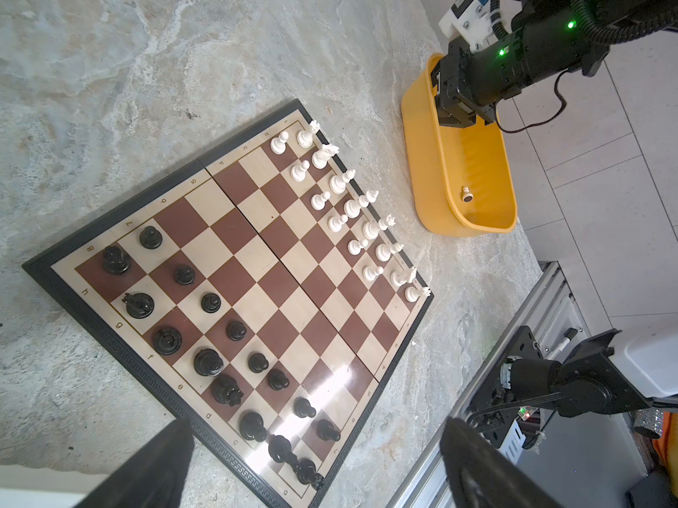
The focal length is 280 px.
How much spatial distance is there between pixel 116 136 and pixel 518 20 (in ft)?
1.408

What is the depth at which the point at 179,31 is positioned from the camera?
294 mm

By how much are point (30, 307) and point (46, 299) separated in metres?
0.010

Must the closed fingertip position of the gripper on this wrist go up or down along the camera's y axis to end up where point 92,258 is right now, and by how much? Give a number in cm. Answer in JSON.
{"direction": "up", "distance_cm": 5.4}

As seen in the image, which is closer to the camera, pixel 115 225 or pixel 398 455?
pixel 115 225

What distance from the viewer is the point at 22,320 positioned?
17.8 cm

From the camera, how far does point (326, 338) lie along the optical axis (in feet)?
0.944

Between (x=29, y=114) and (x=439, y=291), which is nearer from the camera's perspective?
(x=29, y=114)

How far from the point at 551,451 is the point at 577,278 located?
1.113 ft

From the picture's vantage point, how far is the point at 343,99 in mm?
405

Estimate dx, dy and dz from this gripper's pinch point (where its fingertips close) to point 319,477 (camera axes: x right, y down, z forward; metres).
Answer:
(-0.009, 0.127, 0.148)

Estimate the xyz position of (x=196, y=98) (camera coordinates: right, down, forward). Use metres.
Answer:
(-0.146, -0.147, 0.287)

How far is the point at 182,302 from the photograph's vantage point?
0.727 feet

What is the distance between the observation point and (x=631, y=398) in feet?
1.065

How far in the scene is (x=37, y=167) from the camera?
203mm

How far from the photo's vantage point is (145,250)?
21.6cm

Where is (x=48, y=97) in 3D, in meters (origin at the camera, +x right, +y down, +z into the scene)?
(-0.234, -0.119, 0.218)

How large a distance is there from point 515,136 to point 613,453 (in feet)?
2.067

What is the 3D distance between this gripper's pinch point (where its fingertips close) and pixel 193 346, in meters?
0.170

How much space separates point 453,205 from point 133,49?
0.375 meters

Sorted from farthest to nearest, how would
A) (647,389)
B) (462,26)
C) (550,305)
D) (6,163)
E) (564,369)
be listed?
(550,305), (462,26), (564,369), (647,389), (6,163)

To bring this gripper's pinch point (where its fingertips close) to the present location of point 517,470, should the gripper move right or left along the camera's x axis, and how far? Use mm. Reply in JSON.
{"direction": "right", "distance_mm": 51}

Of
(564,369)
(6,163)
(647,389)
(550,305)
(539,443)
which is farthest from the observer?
(550,305)

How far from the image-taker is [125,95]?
0.250 m

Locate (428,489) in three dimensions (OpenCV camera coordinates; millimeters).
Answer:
(106, 263, 333)

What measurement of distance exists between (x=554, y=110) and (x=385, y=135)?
13.98 inches

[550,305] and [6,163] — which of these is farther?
[550,305]
